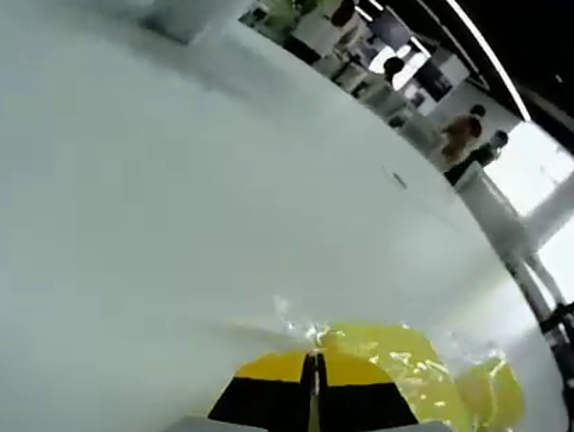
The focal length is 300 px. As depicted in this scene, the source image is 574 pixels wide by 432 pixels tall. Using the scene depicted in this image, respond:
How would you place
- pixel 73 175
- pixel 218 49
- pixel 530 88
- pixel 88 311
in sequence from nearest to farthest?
pixel 88 311, pixel 73 175, pixel 218 49, pixel 530 88

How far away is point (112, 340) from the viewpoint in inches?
3.85

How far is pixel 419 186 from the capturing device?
65.3 cm

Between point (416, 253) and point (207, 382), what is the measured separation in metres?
0.318

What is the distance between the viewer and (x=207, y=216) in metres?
0.182

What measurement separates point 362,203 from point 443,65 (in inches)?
251.48

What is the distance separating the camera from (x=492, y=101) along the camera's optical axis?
4700 mm

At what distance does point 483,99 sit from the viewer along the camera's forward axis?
192.38 inches

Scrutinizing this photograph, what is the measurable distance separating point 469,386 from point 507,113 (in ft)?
20.558

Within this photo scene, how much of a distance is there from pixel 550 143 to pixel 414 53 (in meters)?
3.526

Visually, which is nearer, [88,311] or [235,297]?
[88,311]

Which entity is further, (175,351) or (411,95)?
(411,95)

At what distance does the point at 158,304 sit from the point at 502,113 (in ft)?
21.152

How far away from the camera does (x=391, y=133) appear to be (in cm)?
97.2

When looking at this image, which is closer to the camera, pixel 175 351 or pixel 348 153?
pixel 175 351

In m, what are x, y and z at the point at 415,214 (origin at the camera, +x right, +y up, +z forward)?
(0.217, 0.002, 0.468)

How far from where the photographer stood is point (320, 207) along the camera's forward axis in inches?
11.00

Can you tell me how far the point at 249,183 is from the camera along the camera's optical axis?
233mm

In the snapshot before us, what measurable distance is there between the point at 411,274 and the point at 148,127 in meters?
0.292

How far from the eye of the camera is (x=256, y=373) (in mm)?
87

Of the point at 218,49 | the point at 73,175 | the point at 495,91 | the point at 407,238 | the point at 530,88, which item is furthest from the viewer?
the point at 495,91

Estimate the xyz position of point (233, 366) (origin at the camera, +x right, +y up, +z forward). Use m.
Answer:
(-0.026, -0.070, 0.124)

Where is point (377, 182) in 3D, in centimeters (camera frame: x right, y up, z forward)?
(14.3, 5.3, 45.1)
